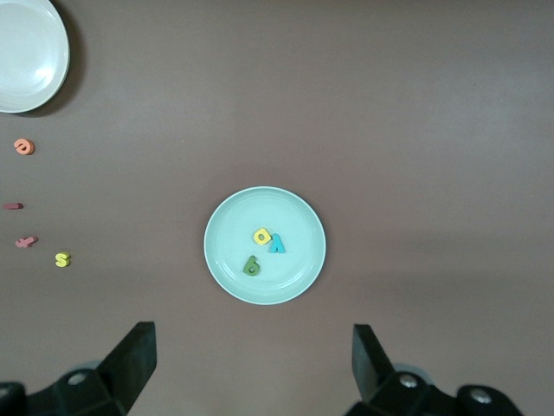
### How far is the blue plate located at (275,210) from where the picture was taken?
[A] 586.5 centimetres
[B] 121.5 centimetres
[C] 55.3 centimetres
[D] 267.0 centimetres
C

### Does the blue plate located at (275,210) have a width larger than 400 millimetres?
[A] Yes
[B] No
B

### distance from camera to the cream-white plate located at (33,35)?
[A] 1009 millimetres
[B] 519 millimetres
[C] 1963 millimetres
B

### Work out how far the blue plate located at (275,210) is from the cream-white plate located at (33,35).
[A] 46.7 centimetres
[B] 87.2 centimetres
A

